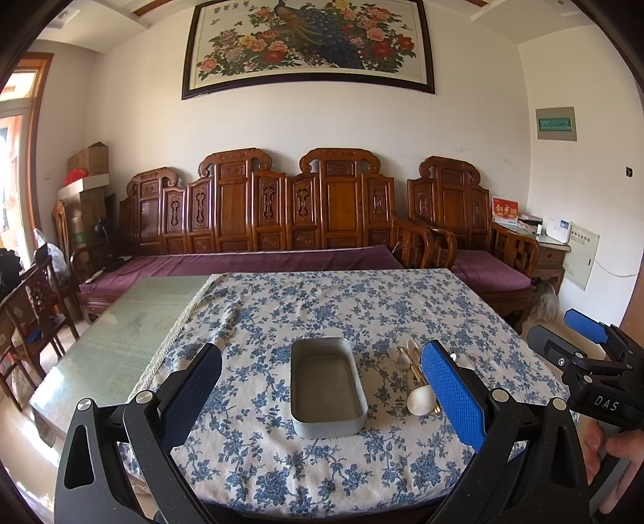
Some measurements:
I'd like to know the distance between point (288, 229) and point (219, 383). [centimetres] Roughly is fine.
121 centimetres

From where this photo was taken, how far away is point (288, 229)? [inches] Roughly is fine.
61 inches

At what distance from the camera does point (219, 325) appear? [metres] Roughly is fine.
0.63 metres

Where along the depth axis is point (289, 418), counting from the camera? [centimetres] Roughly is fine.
38 centimetres

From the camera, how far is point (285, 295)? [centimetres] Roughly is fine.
79 centimetres

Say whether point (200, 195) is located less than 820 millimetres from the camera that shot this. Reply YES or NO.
NO

